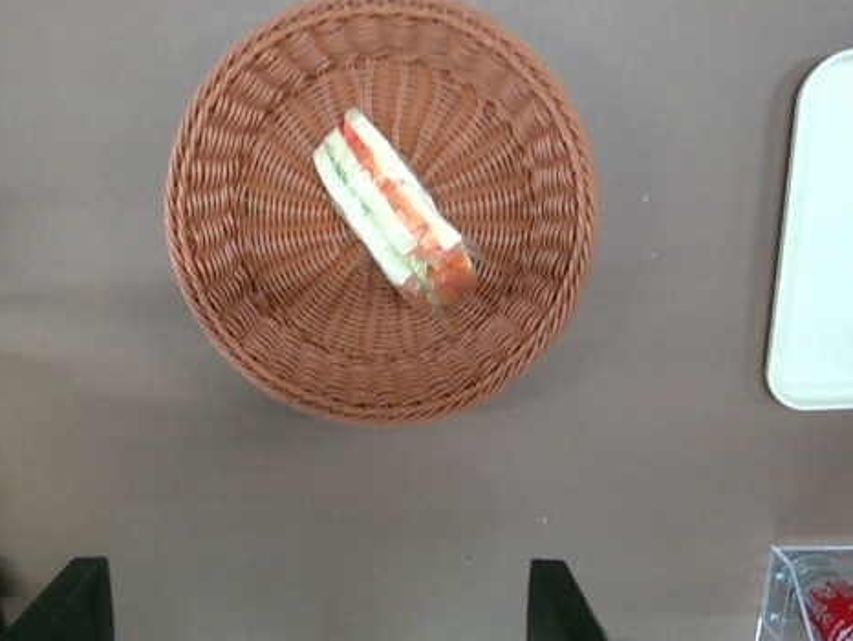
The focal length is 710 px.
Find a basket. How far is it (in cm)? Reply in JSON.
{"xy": [286, 292], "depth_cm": 54.1}
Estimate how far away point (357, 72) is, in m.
0.494
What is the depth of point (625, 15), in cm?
48.8
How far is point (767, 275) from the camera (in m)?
0.537
